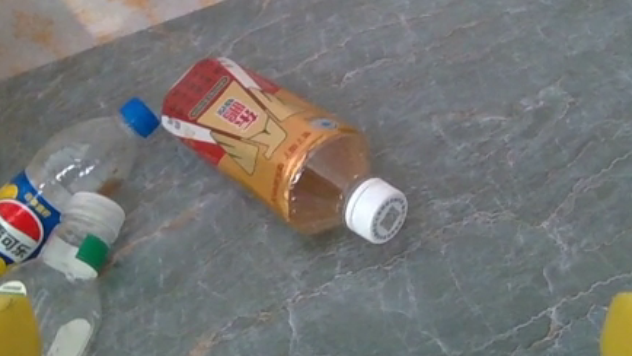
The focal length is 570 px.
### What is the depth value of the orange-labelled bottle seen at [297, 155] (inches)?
11.9 in

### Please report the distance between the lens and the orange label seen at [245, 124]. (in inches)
13.1 in

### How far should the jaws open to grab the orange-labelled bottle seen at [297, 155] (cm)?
6.0 cm

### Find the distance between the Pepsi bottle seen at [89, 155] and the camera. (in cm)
41.2 cm

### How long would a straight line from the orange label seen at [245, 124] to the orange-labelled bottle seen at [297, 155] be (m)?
0.048 m

